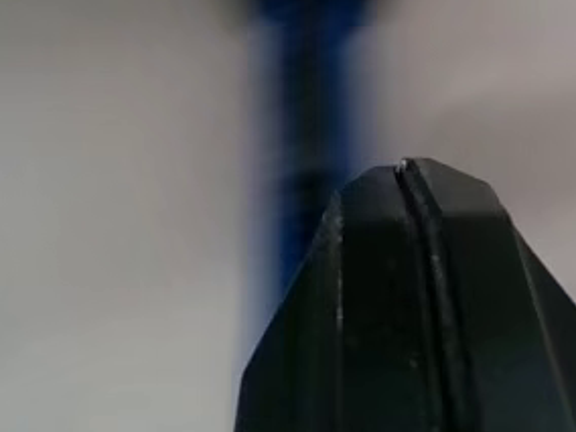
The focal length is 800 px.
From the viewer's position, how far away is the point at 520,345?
6.4 cm

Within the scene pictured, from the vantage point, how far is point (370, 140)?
0.123 metres

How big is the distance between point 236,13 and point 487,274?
0.082m

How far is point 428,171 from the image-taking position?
8.5 centimetres

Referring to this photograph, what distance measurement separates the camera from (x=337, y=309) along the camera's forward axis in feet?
0.215

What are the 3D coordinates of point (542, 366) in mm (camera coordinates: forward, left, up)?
(63, -20, -12)

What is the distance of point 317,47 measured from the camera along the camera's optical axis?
0.121m

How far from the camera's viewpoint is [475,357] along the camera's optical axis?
6.1 centimetres

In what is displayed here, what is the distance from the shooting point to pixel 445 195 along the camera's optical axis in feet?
0.252

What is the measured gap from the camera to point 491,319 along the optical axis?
6.5cm

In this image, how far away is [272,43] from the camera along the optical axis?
0.423 feet

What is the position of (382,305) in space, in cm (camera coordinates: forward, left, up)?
(6.6, -0.8, -0.7)

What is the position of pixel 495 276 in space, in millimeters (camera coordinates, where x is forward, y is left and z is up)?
(68, -18, -5)
